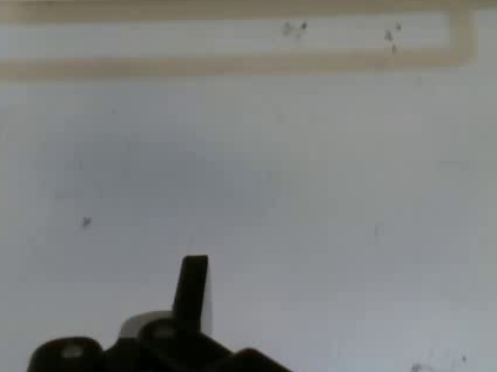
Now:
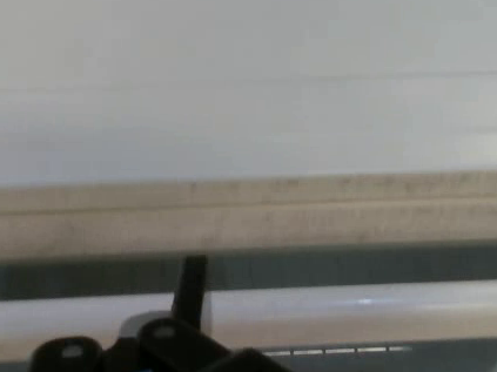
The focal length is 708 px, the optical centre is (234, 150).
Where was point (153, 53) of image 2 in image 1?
out of view
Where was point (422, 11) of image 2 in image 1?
out of view
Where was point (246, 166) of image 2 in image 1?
out of view
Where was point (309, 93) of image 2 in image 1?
out of view
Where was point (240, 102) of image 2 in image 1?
out of view
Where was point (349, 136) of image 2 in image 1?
out of view
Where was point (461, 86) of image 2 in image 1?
out of view
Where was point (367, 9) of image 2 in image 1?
out of view
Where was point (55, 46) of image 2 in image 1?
out of view
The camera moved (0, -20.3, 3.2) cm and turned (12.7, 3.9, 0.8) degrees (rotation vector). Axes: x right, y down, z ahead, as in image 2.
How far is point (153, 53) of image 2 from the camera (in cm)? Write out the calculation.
Same point in image 1: out of view, so can't triangulate
Estimated depth ≈ 33.1 cm
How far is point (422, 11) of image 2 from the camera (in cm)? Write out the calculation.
Same point in image 1: out of view, so can't triangulate
Estimated depth ≈ 35.5 cm
